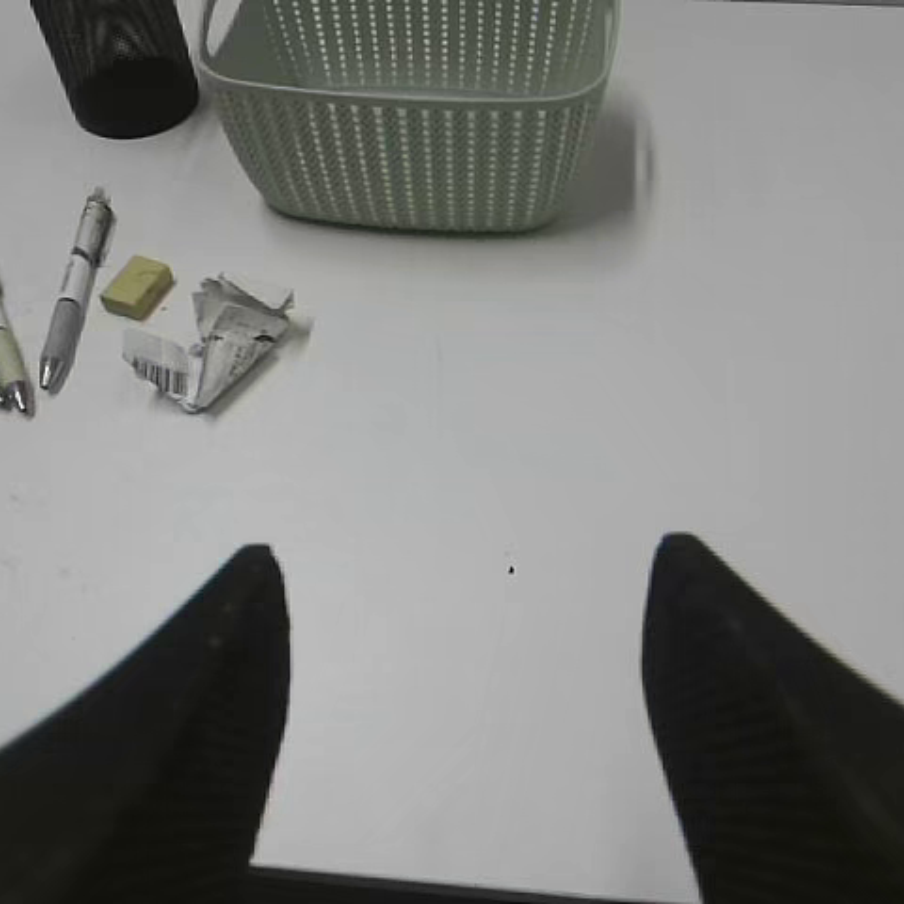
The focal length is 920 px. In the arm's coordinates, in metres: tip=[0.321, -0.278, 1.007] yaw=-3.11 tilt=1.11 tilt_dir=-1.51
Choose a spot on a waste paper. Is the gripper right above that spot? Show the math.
Waste paper: pixel (215, 339)
Going straight down, the gripper lands: below the image
Error right in the image ≈ -0.124 m
Error up in the image ≈ 0.246 m
Image right, in the arm's axes = (cos(yaw), sin(yaw)) = (cos(-3.11), sin(-3.11)) = (-1.000, -0.032)
Image up, in the arm's axes = (-sin(yaw), cos(yaw)) = (0.032, -1.000)
Move = error right · image right + error up · image up = -0.124 · (-1.000, -0.032) + 0.246 · (0.032, -1.000) = (0.132, -0.242) m
Goal = tip + move = (0.321, -0.278) + (0.132, -0.242) = (0.453, -0.520) m
Length of the move = √(0.132² + (-0.242)²) = 0.276 m
Lined up (within 0.02 m)? 0.276 ≥ 0.02, so no
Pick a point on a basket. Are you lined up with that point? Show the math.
Basket: pixel (409, 142)
Going straight down, the gripper lands: below the image
Error right in the image ≈ -0.031 m
Error up in the image ≈ 0.328 m
Image right, in the arm's axes = (cos(yaw), sin(yaw)) = (cos(-3.11), sin(-3.11)) = (-1.000, -0.032)
Image up, in the arm's axes = (-sin(yaw), cos(yaw)) = (0.032, -1.000)
Move = error right · image right + error up · image up = -0.031 · (-1.000, -0.032) + 0.328 · (0.032, -1.000) = (0.041, -0.327) m
Goal = tip + move = (0.321, -0.278) + (0.041, -0.327) = (0.362, -0.605) m
Length of the move = √(0.041² + (-0.327)²) = 0.330 m
Lined up (within 0.02 m)? 0.330 ≥ 0.02, so no
